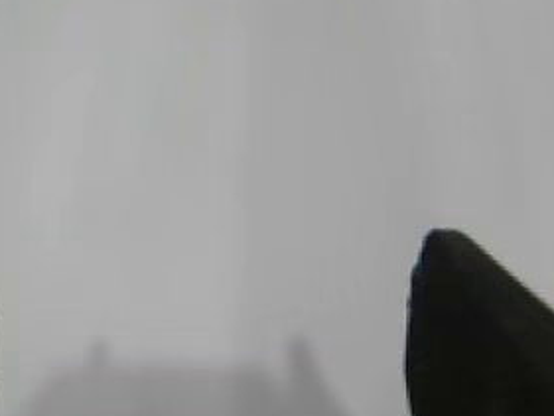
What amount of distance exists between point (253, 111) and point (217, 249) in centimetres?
5.4

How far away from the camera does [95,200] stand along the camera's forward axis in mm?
309

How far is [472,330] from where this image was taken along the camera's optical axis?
0.340 ft

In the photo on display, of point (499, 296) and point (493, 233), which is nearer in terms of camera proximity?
point (499, 296)

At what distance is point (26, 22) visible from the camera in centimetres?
34.4

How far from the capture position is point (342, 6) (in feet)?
1.161

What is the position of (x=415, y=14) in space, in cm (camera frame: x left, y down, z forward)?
(-5.1, -7.1, 35.3)

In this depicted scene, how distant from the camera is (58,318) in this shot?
289mm

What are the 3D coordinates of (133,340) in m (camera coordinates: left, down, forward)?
(0.042, 0.038, 0.287)

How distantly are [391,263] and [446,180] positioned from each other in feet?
0.119

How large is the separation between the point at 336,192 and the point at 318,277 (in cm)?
3.1

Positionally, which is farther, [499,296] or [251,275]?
[251,275]

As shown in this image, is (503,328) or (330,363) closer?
(503,328)

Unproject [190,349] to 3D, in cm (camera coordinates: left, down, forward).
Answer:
(2.5, 4.1, 28.6)

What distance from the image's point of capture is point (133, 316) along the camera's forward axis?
0.952 feet

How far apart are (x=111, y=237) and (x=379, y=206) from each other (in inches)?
3.37

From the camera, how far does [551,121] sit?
1.088ft

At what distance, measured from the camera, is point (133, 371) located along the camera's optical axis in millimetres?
282

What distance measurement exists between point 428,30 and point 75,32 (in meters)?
0.128

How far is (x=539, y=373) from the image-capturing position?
3.51 inches

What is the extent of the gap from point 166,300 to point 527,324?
20.5cm
